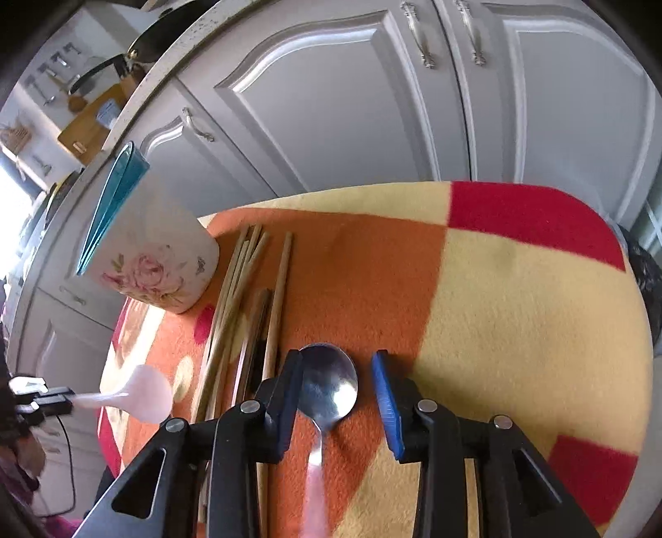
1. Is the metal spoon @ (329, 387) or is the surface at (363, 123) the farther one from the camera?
The farther one is the surface at (363, 123).
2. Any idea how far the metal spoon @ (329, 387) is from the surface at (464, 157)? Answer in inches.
About 17 inches.
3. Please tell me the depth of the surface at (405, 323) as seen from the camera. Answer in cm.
It's about 13 centimeters away.
